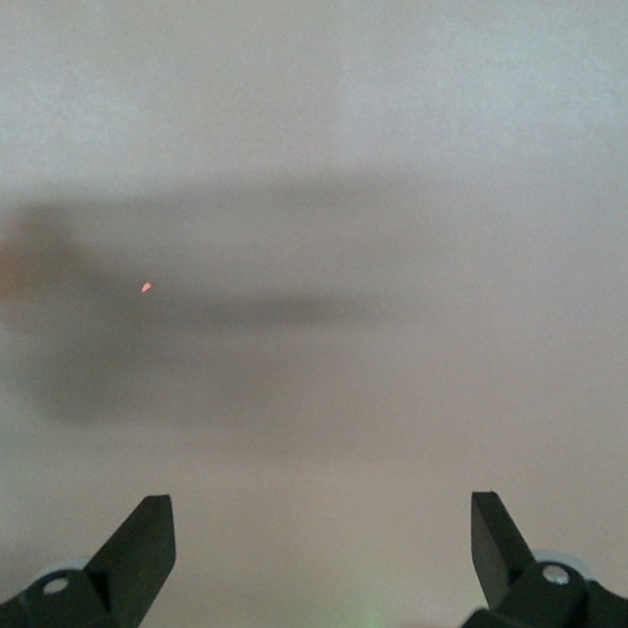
[request] In your own frame, how far and which ways do you need to move to touch the crumb at pixel [147, 287]? (Unit: centimetres) Number only. Use signs: + is right and down and forward.
[reply] (-20.3, -4.7, 37.0)
